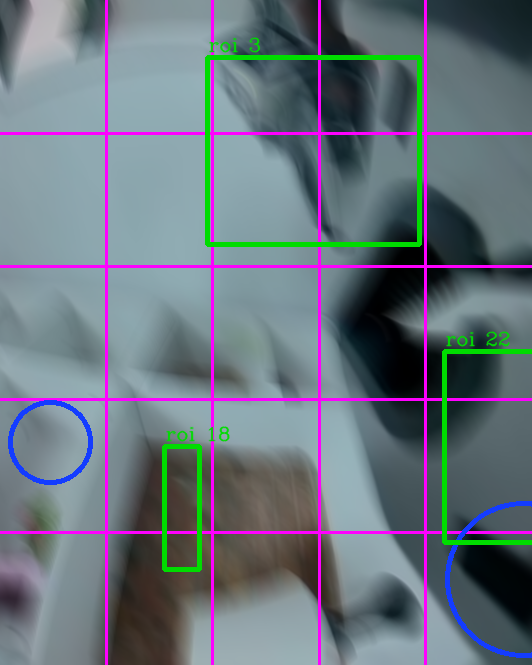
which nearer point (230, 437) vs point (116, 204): point (230, 437)
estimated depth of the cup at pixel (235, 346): 0.575 meters
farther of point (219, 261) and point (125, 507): point (219, 261)
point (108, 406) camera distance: 0.255 meters
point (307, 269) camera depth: 0.686 meters
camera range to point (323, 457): 0.501 meters
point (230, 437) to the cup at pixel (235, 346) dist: 0.245 meters
